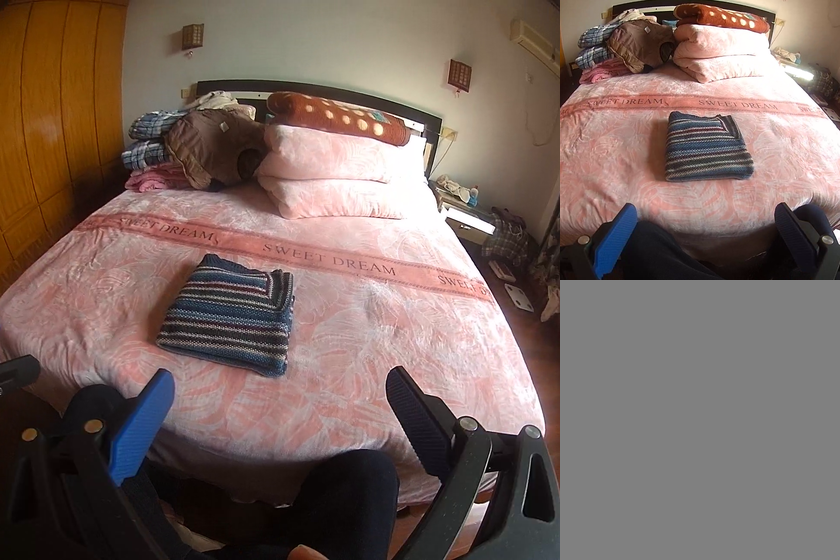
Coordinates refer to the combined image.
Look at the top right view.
Could you estimate how far the pink bed at pixel <595, 154> is from the camera? Use inches. A rough figure will do.
=> About 20 inches
Could you estimate how far the sweater at pixel <707, 147> is from the camera? Use inches. A rough figure will do.
=> About 20 inches
Could you estimate how far the brown spotted blanket at pixel <724, 16> is from the camera? Use inches. A rough figure will do.
=> About 27 inches
The sweater at pixel <707, 147> less wide than 6 inches?
=> Nope
